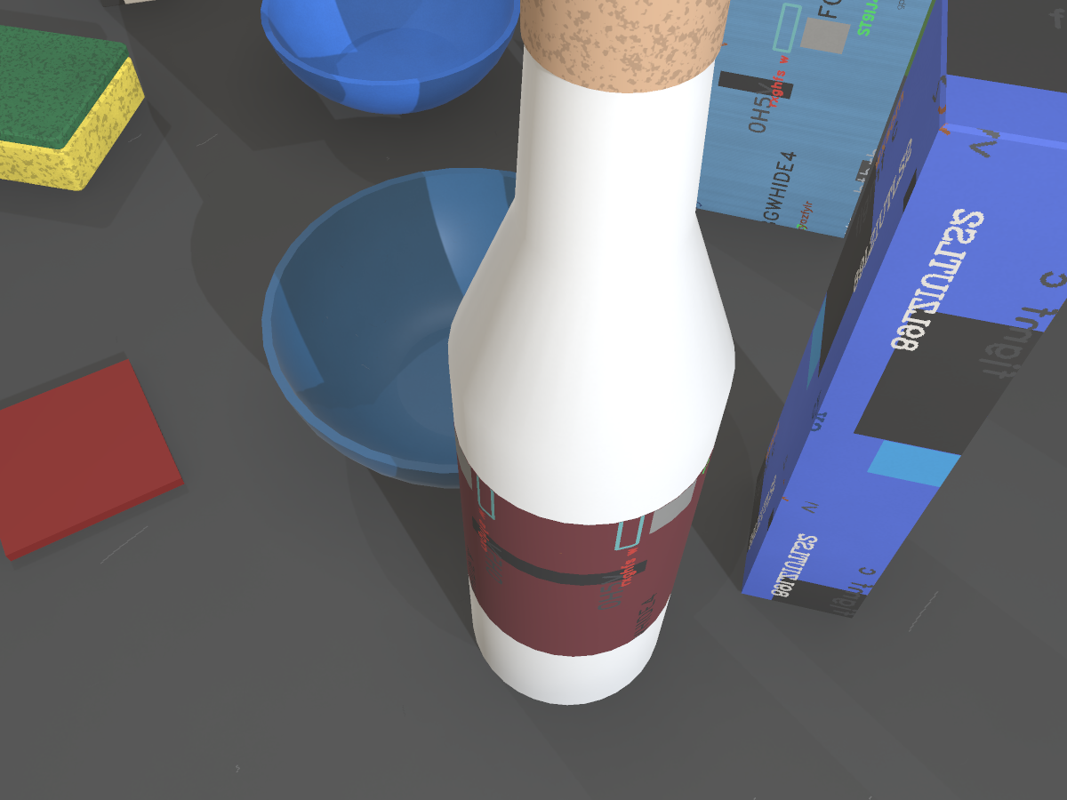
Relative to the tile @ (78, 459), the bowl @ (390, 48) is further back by 0.134m.
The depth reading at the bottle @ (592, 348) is 0.180m.
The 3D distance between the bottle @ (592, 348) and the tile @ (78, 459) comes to 0.242m.
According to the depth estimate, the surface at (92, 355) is 0.383m from the camera.
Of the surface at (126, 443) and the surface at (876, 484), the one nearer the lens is the surface at (876, 484).
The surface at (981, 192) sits 0.183m from the camera.
